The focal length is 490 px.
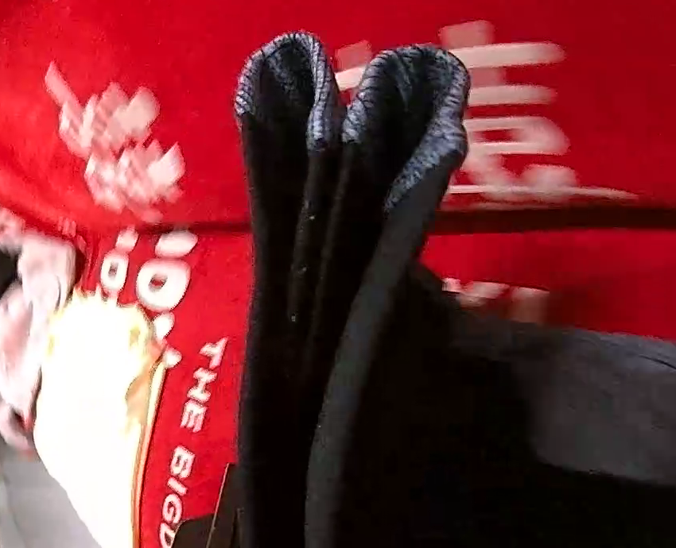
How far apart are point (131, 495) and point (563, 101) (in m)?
0.585

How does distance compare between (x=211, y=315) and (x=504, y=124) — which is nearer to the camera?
(x=504, y=124)

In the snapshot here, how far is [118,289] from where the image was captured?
0.661 m

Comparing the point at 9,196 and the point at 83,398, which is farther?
the point at 9,196

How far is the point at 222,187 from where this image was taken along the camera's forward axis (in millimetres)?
478

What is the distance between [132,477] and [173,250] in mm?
287

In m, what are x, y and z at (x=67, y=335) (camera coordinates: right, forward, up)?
(-0.470, 0.757, -0.096)

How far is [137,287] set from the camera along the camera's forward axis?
622mm

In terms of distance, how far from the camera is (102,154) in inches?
20.09

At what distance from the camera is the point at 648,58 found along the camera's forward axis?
0.598 feet

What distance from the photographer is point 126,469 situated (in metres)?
0.525

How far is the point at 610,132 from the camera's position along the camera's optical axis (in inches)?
8.96

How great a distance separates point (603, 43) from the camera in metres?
0.191

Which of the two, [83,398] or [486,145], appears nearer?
[486,145]

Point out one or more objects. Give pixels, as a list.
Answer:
- pants (336, 307)

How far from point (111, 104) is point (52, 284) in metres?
0.611

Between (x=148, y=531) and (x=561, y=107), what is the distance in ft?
1.841

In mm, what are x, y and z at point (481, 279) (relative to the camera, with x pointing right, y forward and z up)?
(90, 298, -1)
